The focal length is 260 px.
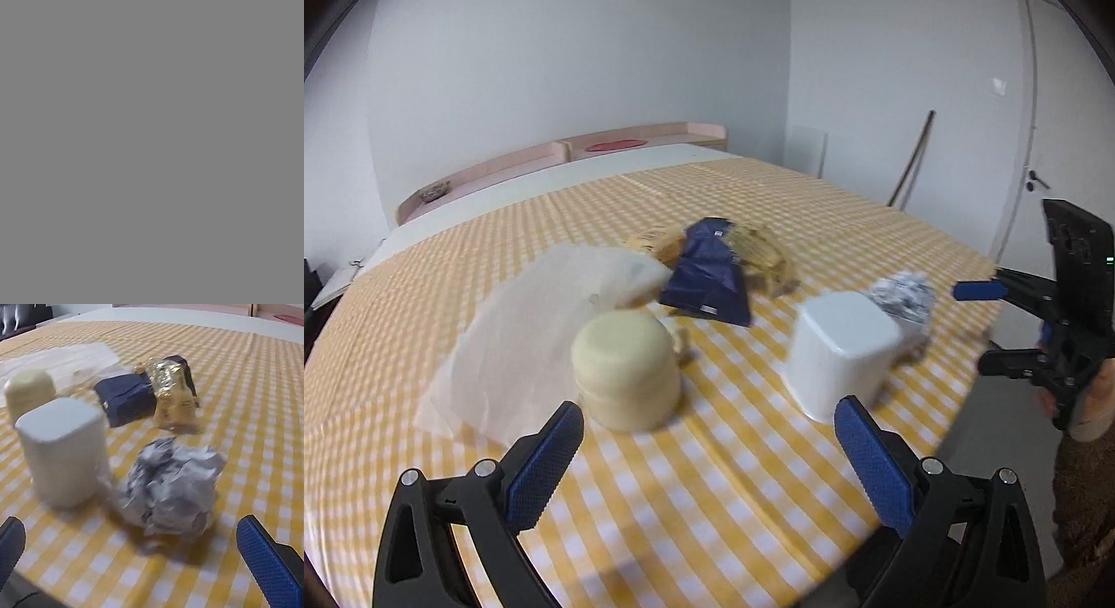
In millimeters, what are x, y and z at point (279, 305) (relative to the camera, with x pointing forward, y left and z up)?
(1244, -769, 862)

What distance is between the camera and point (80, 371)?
356mm

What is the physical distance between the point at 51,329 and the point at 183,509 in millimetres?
906

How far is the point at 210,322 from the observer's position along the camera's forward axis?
0.830 metres

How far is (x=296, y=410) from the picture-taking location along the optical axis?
0.332 m

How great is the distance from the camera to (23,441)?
171 millimetres

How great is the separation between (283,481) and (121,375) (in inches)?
8.90

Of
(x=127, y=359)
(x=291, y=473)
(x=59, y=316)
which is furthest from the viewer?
(x=59, y=316)

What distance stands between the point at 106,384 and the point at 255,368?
30.3 cm

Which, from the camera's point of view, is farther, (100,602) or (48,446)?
(48,446)

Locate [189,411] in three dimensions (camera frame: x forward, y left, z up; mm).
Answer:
(267, -38, 44)

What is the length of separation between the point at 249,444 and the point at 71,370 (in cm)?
26.6

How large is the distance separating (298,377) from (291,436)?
0.757 ft

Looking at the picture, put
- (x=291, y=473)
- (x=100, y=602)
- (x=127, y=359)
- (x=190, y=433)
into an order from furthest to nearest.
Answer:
(x=127, y=359) > (x=190, y=433) > (x=291, y=473) > (x=100, y=602)

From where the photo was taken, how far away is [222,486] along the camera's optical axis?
21.2cm

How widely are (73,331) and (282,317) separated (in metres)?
1.119

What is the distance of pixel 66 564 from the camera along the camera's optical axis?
0.151 meters

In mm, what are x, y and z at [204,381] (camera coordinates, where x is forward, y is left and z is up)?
(396, -83, 115)

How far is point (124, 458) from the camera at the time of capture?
237 millimetres

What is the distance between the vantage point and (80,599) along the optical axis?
0.437ft

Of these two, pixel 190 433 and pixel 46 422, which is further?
pixel 190 433

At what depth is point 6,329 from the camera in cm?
227.4

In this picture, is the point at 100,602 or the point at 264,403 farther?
the point at 264,403
